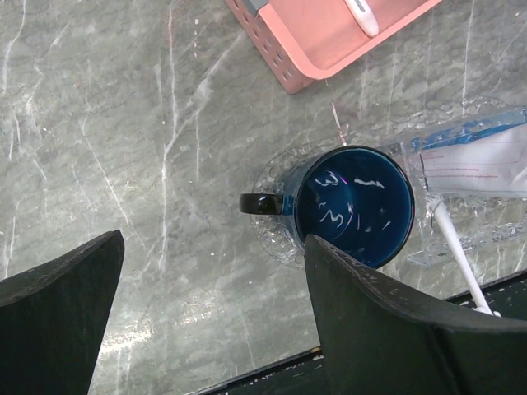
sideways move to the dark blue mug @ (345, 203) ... 109 mm to the right
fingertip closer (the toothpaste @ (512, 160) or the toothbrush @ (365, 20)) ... the toothpaste
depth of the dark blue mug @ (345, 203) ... 312 mm
